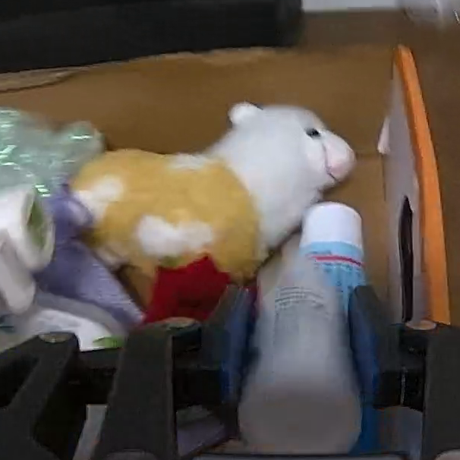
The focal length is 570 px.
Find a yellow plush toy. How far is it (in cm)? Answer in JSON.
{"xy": [229, 202], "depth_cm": 22.7}
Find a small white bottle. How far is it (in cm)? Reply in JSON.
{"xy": [300, 404], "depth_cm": 10.6}
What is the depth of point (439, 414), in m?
0.069
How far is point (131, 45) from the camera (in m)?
0.392
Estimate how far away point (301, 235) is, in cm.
25.1
